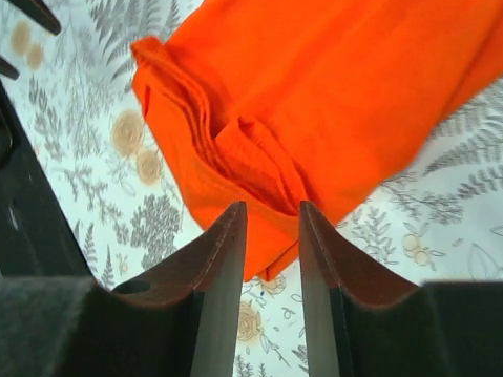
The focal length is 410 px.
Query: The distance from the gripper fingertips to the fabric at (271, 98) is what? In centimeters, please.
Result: Roughly 14.2 centimeters.
